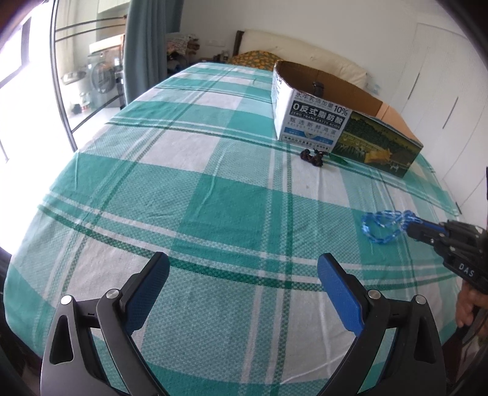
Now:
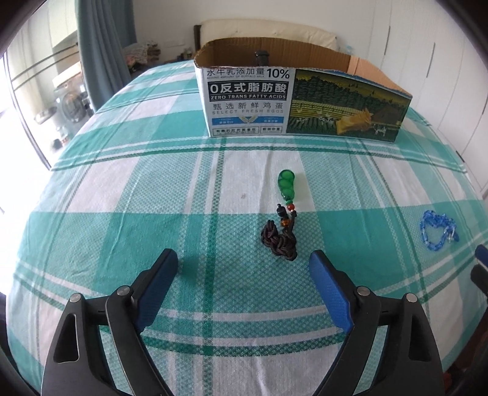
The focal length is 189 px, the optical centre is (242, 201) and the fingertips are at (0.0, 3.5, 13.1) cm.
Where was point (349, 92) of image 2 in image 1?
[380, 135]
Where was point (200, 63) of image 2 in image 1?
[290, 84]
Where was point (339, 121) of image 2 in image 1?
[368, 153]
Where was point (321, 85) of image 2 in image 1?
[364, 125]
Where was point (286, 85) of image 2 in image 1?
[343, 119]
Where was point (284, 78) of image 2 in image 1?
[343, 115]
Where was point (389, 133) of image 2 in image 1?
[400, 170]
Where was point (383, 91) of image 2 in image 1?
[403, 139]
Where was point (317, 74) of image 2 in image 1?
[364, 117]
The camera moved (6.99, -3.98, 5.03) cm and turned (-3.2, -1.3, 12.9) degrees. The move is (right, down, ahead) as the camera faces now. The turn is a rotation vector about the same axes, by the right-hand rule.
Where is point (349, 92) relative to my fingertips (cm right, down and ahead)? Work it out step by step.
In image 1: (380, 135)
Lens distortion: too large to triangulate
Estimated depth ≈ 15.3 cm
Right of the camera ≈ 11.5 cm
Down from the camera ≈ -11.8 cm
From the fingertips = (right, down, depth) - fingertips = (11.5, -11.8, 15.3) - (0.0, 3.5, 13.1) = (11.5, -15.3, 2.2) cm
Between the fingers? no
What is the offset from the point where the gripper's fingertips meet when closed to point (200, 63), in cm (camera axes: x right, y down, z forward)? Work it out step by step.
In image 1: (290, 84)
Lens distortion: too large to triangulate
Estimated depth ≈ 18.1 cm
Right of the camera ≈ -5.1 cm
Down from the camera ≈ -16.9 cm
From the fingertips = (right, down, depth) - fingertips = (-5.1, -16.9, 18.1) - (0.0, 3.5, 13.1) = (-5.1, -20.4, 5.0) cm
Between the fingers? no
